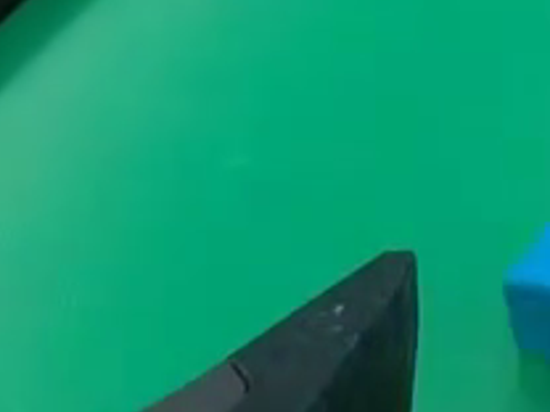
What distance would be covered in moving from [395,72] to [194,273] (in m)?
0.062

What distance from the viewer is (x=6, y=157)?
21.7 cm

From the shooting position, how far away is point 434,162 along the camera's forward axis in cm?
17.7

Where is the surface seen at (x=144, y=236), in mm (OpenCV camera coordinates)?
(-26, 6, 191)

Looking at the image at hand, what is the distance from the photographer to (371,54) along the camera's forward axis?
0.655ft

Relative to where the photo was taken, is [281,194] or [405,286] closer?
[405,286]

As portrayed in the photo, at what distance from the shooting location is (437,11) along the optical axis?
0.656ft

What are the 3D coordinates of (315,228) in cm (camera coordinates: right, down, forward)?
(0.9, 0.5, 17.8)

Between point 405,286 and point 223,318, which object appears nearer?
point 405,286

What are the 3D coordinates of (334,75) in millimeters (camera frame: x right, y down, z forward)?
(14, -30, 200)

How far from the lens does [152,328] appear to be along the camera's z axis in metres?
0.178

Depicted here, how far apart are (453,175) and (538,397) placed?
0.050 meters

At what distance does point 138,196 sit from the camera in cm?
19.8

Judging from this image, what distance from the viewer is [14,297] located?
0.634 feet

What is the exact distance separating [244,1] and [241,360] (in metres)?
0.156

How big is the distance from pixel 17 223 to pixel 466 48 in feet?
0.343

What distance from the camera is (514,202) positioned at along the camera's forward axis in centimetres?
16.6

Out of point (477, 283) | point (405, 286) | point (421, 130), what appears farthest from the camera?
point (421, 130)

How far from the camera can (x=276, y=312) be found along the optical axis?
0.171m

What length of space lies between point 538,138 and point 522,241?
0.025 meters

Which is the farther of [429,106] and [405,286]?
[429,106]

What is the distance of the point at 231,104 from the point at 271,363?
131mm

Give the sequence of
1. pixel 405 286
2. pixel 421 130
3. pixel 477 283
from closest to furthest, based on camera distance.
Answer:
1. pixel 405 286
2. pixel 477 283
3. pixel 421 130
